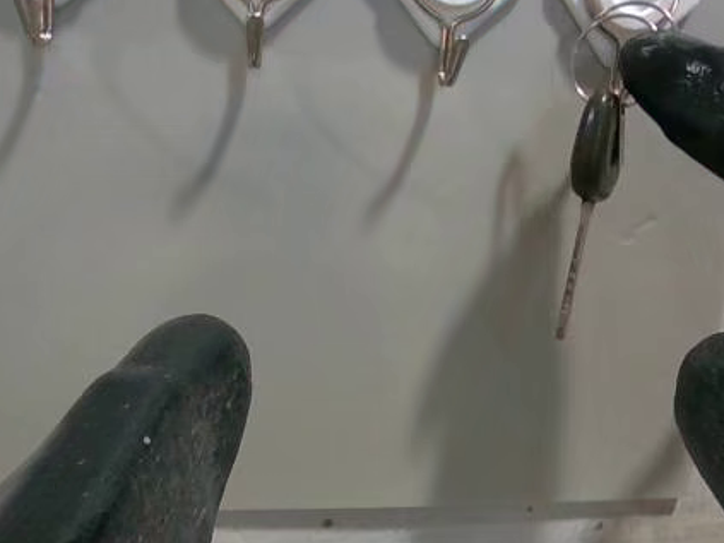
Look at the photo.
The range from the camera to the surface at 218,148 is 0.240m.
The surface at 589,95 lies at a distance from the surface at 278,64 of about 0.110m.
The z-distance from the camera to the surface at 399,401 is 0.269m.
